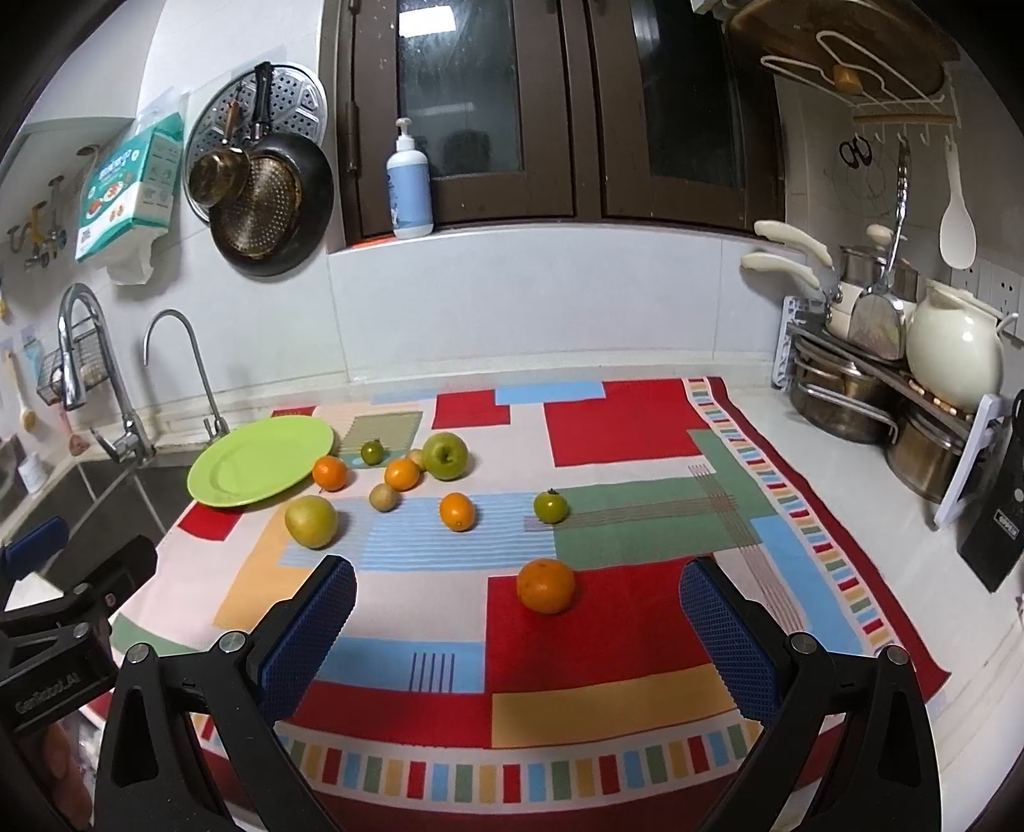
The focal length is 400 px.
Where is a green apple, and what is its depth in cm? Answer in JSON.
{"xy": [446, 454], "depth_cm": 39.3}
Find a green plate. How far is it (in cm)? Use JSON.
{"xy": [268, 454], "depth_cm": 46.0}
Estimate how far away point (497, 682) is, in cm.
21.4
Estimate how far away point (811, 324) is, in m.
0.48
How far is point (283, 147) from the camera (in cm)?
35.3
